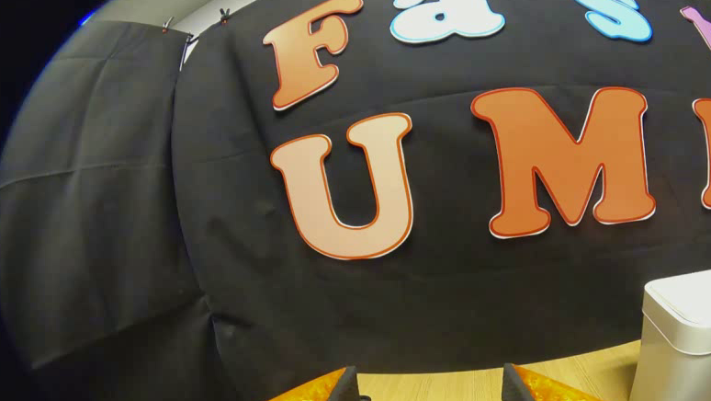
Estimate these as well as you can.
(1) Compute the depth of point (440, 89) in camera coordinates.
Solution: 49.0 centimeters
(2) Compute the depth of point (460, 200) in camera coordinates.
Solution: 48.5 centimeters
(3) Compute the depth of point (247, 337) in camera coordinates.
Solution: 59.3 centimeters
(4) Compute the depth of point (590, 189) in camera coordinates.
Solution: 38.1 centimeters
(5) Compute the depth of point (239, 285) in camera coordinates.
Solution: 61.7 centimeters
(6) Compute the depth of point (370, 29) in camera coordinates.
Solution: 55.6 centimeters
